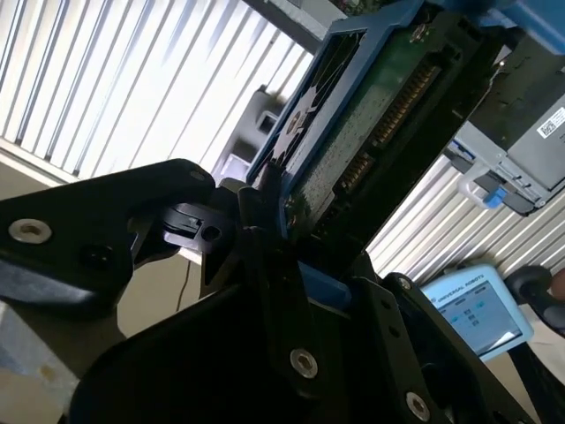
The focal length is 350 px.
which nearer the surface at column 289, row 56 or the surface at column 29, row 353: The surface at column 29, row 353
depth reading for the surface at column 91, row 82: 44.7 centimetres
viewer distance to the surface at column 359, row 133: 10.9 centimetres
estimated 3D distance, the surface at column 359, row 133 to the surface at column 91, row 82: 45.5 centimetres
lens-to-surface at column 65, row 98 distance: 45.5 centimetres
